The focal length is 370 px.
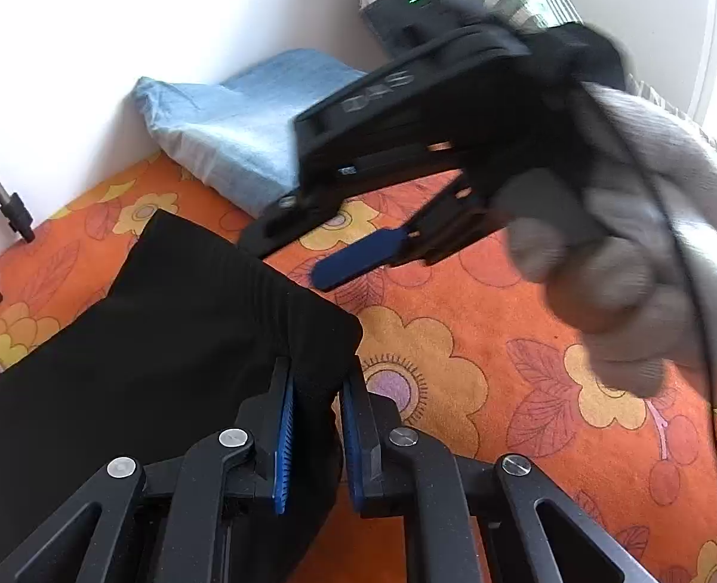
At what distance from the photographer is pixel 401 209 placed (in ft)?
0.932

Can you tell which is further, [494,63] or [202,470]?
[494,63]

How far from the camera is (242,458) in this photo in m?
0.074

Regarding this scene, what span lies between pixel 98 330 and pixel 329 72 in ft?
1.244

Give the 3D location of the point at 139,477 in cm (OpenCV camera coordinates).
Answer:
(-4.5, 4.1, 6.1)

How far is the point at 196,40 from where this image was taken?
12.82 inches

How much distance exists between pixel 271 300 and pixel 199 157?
0.658 ft

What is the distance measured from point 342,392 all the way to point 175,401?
0.101 metres

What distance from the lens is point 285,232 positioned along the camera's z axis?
148 mm

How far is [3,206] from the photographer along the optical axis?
0.225m

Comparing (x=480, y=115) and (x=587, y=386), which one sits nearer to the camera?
(x=480, y=115)

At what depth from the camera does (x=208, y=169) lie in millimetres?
276

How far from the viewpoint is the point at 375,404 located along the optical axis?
9.9 cm

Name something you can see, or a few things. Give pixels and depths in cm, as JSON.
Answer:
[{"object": "orange flowered cover", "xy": [474, 383], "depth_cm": 18.7}]

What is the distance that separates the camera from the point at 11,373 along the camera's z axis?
154 millimetres

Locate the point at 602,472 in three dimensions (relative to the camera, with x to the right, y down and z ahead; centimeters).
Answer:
(13.2, 9.7, 14.7)

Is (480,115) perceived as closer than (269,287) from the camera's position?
Yes

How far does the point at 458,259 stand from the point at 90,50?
400 mm
